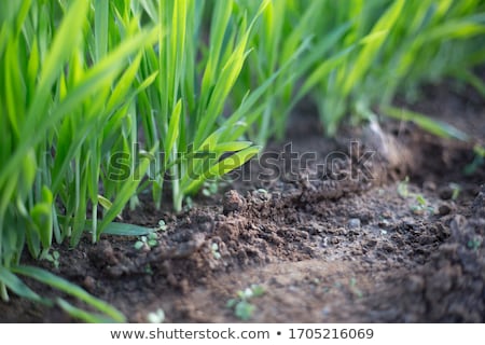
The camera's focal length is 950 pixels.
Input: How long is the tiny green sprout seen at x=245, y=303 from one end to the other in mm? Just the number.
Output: 22
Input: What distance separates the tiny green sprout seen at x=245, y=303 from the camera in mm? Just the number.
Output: 555
